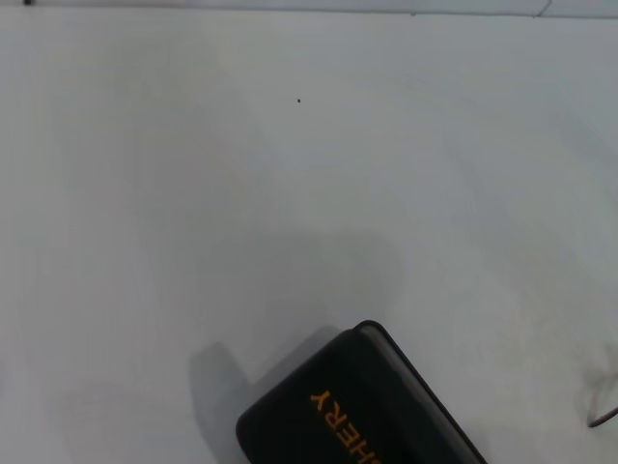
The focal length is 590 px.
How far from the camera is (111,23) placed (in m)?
0.36

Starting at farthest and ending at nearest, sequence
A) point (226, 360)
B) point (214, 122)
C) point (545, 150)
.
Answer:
1. point (545, 150)
2. point (214, 122)
3. point (226, 360)

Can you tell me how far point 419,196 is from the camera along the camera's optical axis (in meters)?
0.36

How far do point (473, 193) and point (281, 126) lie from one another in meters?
0.13

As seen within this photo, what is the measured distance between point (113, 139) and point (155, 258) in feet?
0.25

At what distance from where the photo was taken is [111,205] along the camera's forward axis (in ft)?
1.01

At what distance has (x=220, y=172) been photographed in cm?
32.8

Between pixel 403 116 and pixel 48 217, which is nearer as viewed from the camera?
pixel 48 217

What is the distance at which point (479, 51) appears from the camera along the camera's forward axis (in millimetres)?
451

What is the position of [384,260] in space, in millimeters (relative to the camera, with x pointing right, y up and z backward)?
(46, -15, -332)

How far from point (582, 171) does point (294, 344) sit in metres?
0.27

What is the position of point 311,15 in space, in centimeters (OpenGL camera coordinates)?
(0.6, 14.8, -39.9)

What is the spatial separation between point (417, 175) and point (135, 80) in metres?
0.18

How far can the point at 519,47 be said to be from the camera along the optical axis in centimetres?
47.2

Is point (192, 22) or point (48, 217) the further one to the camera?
point (192, 22)

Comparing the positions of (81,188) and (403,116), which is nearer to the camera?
(81,188)

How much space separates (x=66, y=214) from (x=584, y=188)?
343mm

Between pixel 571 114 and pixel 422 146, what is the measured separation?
0.497ft

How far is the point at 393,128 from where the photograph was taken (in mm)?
381

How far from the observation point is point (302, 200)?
332 millimetres

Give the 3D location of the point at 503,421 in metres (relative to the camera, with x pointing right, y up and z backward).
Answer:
(0.105, -0.098, -0.310)

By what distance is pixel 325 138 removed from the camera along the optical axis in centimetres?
35.8

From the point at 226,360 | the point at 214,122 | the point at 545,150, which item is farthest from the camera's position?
the point at 545,150
